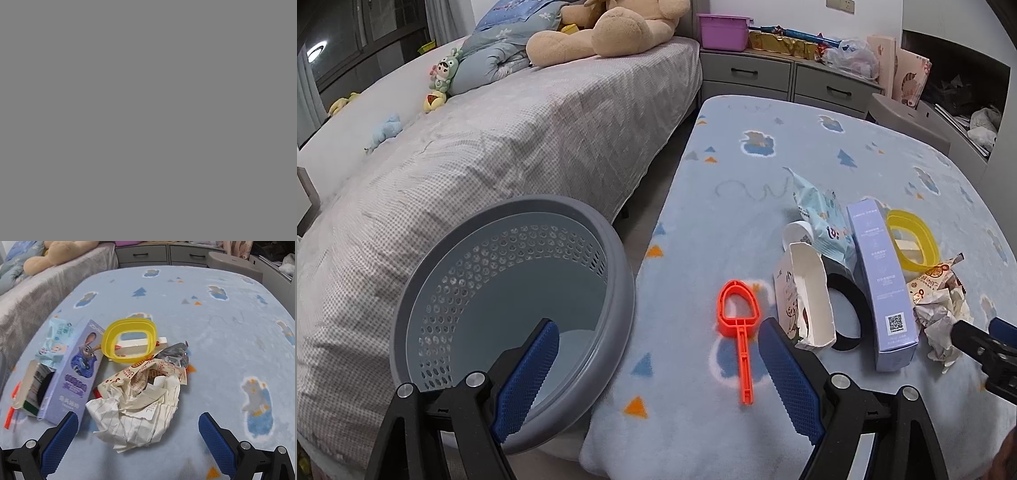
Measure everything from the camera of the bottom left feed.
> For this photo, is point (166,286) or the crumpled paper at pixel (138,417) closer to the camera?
crumpled paper at pixel (138,417)
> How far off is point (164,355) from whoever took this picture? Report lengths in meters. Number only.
0.165
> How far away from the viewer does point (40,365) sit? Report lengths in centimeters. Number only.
17.9
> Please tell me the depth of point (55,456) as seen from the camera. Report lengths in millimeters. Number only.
62
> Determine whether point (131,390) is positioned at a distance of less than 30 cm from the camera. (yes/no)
yes
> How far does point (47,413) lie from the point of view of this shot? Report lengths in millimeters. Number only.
116
